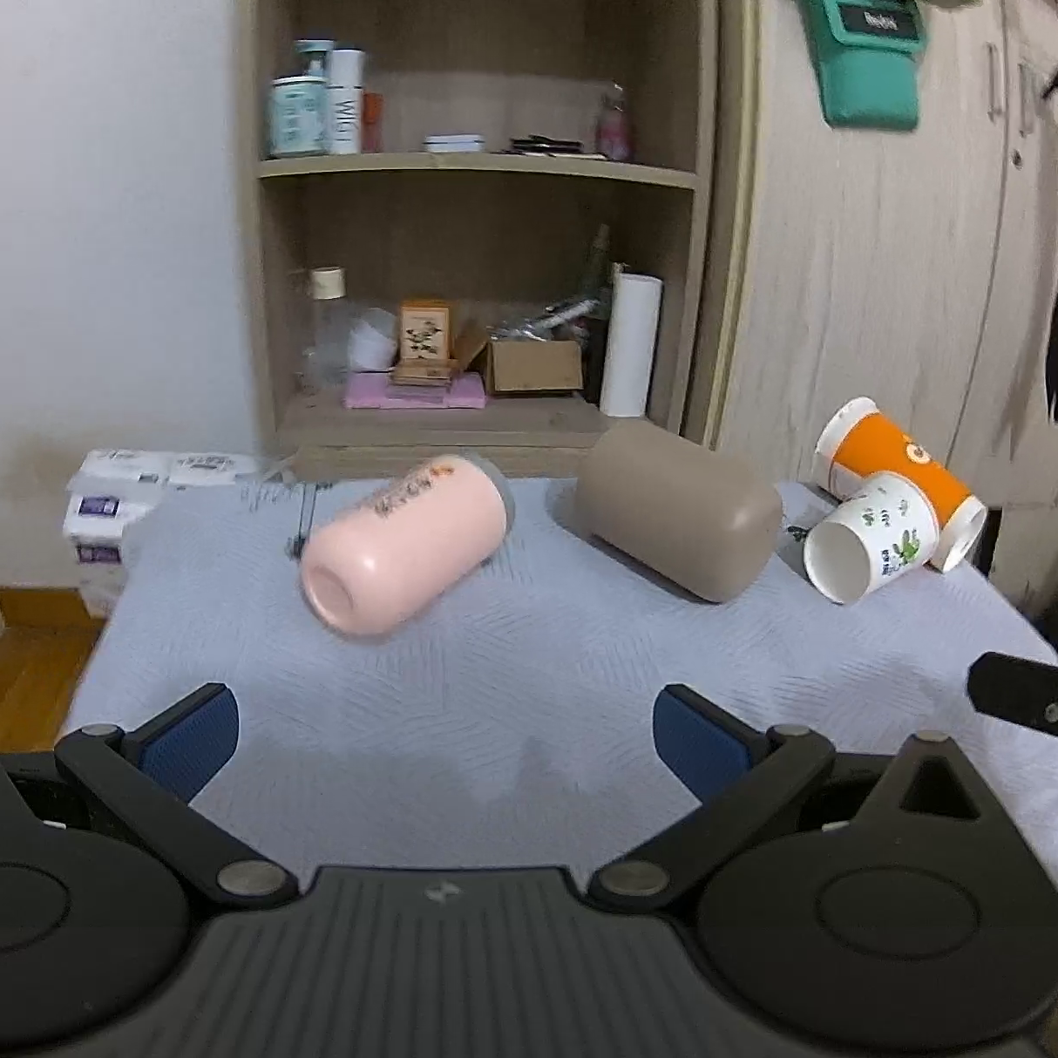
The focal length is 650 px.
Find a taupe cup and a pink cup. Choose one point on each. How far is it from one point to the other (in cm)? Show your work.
Taupe cup: pixel (680, 519), depth ≈ 32.4 cm
Pink cup: pixel (405, 554), depth ≈ 29.7 cm
Offset across the image ≈ 14.2 cm
Depth offset = 32.4 − 29.7 = 2.7 cm
Total distance = √(offset across the image² + depth offset²) = √(14.2² + 2.7²) = 14.5 cm
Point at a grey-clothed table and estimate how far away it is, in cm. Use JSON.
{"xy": [518, 698], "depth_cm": 28.3}
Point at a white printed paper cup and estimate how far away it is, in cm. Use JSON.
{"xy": [871, 550], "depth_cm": 31.1}
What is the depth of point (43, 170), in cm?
81.3
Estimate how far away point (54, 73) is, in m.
0.718
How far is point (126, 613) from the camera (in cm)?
32.4
